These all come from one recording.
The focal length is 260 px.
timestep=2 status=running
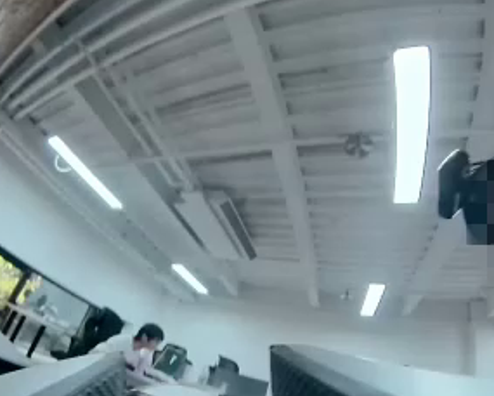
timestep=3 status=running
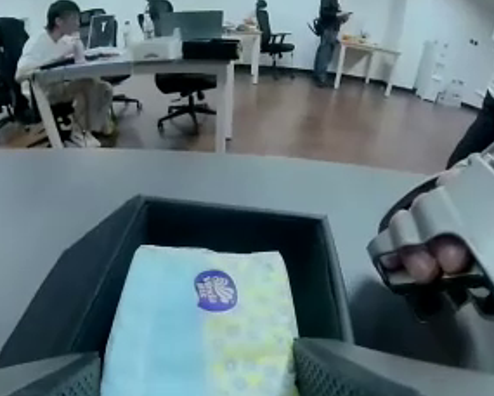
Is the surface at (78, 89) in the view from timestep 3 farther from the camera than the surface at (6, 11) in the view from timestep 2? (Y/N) Y
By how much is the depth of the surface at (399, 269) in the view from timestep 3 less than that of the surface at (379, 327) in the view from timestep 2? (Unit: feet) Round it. 13ft
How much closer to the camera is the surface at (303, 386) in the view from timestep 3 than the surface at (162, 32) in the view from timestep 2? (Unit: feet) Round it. 4ft
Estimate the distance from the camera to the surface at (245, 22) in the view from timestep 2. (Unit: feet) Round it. 5ft
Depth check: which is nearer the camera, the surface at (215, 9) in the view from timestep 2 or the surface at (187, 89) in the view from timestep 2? the surface at (215, 9) in the view from timestep 2
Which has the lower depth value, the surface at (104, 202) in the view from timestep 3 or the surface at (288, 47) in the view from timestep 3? the surface at (104, 202) in the view from timestep 3
